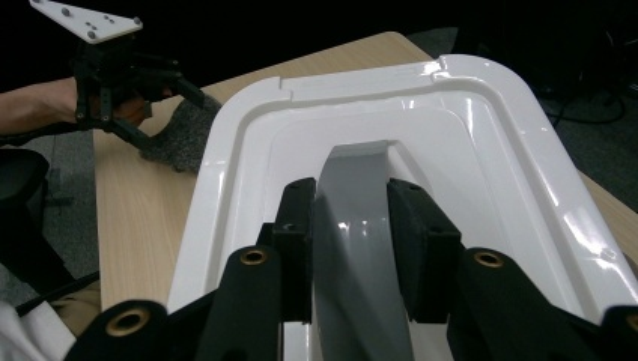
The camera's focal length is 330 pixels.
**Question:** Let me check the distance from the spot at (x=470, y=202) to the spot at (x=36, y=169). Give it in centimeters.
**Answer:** approx. 51.6 cm

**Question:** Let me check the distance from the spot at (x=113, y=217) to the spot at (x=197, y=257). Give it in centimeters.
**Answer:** approx. 37.5 cm

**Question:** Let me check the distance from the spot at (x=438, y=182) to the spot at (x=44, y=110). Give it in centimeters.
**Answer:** approx. 48.1 cm

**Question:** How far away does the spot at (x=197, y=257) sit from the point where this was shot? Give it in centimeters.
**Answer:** approx. 12.6 cm

